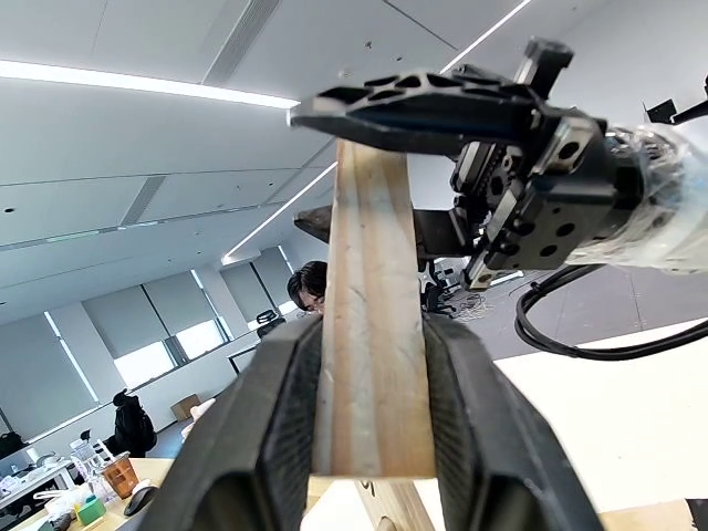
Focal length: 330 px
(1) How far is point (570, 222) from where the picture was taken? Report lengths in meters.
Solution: Around 0.150 meters.
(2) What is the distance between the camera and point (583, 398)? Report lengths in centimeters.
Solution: I'd estimate 44.9 centimeters.
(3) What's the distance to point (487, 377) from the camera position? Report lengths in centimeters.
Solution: Roughly 6.5 centimeters.
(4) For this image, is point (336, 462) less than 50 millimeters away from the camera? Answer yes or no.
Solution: no
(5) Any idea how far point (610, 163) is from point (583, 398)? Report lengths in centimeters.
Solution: Just about 40.0 centimeters.
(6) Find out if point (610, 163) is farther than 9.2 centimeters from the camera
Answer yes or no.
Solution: yes
